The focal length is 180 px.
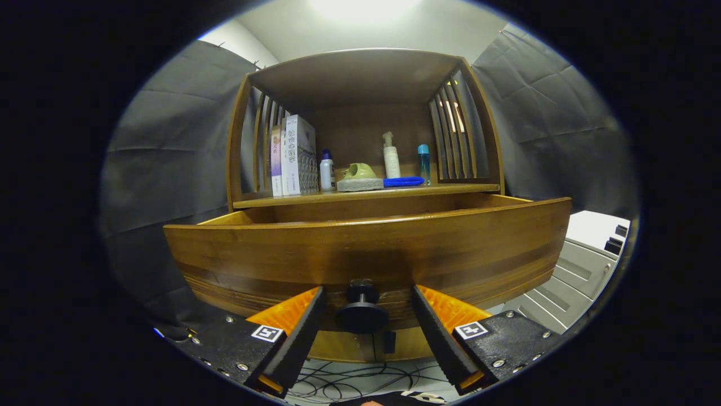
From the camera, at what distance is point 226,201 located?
29.95 inches

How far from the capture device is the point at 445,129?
0.49 meters

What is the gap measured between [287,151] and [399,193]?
1.047 ft

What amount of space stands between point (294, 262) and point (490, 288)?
19.9 centimetres

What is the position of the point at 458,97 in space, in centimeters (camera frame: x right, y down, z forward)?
(24.3, -33.4, 34.5)

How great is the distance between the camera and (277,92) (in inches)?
15.82

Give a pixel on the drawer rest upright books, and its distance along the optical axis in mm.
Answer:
[293, 156], 428 mm

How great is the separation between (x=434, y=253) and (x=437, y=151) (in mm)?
562

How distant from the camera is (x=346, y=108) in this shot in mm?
594

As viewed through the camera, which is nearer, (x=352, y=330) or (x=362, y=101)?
(x=352, y=330)

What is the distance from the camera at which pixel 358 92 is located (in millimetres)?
491

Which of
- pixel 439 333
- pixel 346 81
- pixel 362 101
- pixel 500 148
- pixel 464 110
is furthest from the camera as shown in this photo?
pixel 362 101

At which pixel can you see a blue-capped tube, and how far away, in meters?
(423, 163), 0.533 meters

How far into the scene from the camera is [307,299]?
4.79 inches

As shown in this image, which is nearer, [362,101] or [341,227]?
[341,227]

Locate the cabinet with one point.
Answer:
(360,73)

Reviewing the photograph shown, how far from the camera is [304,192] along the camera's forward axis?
477 mm

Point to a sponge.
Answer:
(360, 185)

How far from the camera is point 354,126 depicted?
1.988 ft

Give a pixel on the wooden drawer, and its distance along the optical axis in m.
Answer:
(366, 248), 0.136 m

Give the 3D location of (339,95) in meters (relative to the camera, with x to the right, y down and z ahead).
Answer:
(-0.086, -0.438, 0.495)

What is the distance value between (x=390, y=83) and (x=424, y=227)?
550mm

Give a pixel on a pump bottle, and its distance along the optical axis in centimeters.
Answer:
[391, 156], 53.9 centimeters
